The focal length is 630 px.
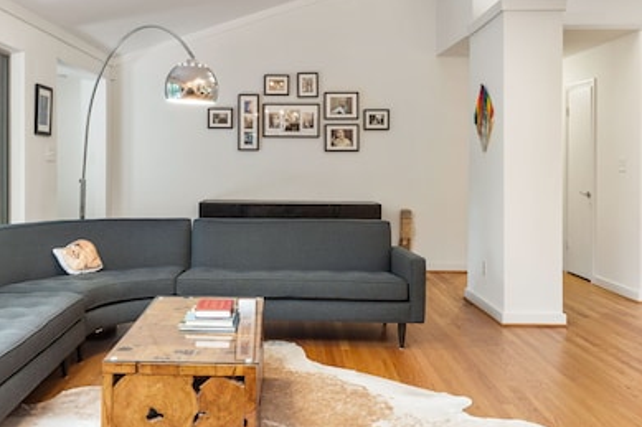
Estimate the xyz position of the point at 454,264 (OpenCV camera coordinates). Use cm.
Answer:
(156, 59, 755)

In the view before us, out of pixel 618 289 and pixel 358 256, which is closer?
pixel 358 256

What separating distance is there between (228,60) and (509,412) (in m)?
5.33

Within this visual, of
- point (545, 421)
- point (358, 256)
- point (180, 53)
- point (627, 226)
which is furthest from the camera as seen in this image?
point (180, 53)

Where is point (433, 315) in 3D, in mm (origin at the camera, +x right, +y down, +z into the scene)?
(906, 827, 5250)

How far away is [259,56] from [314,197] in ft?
5.84

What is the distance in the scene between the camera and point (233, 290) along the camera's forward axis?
417cm

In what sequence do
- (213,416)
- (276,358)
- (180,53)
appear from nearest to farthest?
(213,416) < (276,358) < (180,53)

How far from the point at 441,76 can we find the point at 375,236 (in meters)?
3.27

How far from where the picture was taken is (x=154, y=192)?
735cm

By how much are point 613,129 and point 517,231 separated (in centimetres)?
215

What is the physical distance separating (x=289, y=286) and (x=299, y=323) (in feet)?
2.47

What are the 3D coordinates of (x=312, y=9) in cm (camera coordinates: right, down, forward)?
(-10, -241, 724)

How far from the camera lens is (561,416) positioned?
3161 millimetres

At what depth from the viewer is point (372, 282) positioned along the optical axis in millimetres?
4194

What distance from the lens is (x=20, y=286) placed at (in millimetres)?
3787

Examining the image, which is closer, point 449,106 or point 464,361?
point 464,361

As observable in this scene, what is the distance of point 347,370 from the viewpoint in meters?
3.70

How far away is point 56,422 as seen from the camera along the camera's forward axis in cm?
283

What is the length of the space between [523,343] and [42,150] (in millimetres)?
4204

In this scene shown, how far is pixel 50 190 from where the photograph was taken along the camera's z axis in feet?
18.1

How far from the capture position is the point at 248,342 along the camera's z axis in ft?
8.82

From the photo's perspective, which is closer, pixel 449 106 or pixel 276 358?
pixel 276 358
